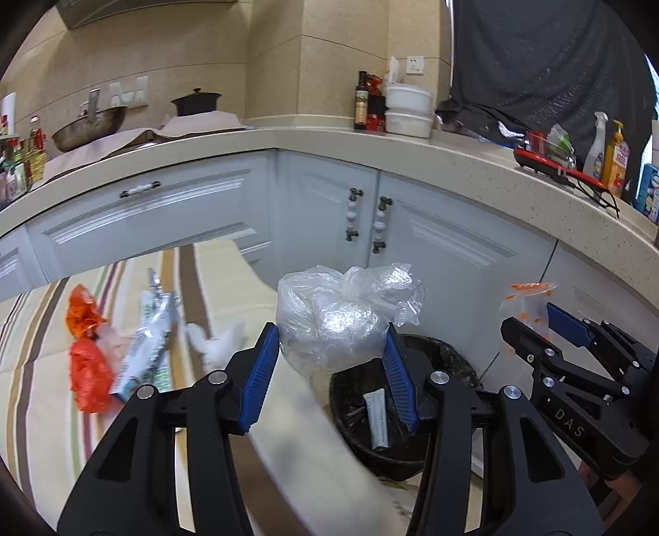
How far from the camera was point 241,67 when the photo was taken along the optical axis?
907 millimetres

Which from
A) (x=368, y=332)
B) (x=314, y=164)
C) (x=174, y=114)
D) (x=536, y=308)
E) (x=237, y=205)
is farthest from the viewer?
(x=174, y=114)

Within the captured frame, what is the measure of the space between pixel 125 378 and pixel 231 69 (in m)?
1.31

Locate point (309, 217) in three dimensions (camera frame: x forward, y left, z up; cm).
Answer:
(69.1, 5.6, 13.4)

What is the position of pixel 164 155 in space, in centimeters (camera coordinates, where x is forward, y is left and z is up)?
(49.3, 41.3, 27.7)

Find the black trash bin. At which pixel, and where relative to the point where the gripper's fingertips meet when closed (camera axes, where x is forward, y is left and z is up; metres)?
(412, 454), offset (0.192, -0.137, -0.277)

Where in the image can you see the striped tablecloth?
(41, 412)

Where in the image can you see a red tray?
(552,165)

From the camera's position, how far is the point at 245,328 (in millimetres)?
253

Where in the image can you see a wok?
[89,128]

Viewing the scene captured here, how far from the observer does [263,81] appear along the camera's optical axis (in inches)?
33.48

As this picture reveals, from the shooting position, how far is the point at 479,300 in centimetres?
37.7

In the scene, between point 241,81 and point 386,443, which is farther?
point 241,81

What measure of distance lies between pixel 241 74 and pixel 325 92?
0.54 m

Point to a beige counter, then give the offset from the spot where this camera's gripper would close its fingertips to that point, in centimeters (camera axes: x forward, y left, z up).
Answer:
(453, 161), offset (17.9, -17.5, 18.4)

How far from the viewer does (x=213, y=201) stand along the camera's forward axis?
660mm

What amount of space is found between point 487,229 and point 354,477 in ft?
1.18

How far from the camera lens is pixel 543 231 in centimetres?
25.7

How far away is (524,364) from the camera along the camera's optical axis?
1.048 ft

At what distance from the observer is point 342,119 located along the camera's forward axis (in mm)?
857

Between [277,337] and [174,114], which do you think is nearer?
[277,337]

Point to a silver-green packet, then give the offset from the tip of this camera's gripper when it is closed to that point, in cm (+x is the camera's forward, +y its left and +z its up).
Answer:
(148, 342), offset (5.5, 16.9, -3.6)

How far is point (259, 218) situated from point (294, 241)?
0.452 feet
